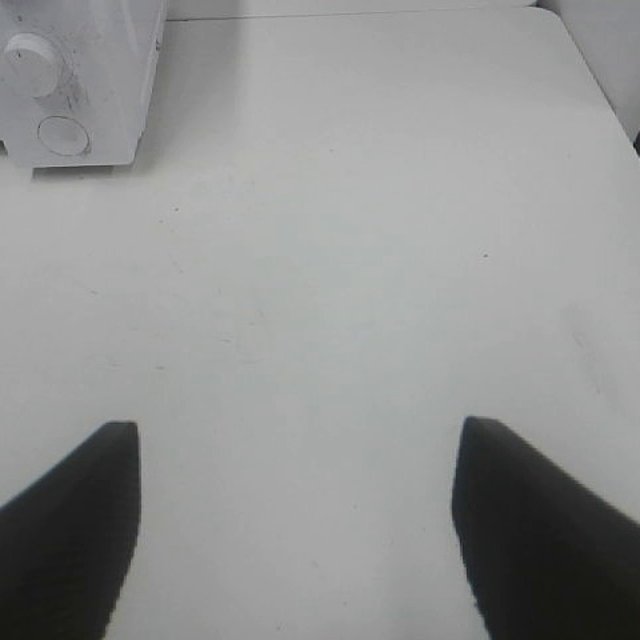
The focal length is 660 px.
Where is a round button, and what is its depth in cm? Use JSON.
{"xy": [62, 134], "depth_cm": 49.0}
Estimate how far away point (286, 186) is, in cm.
52.3
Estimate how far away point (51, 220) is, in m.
0.502
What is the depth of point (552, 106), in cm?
58.1
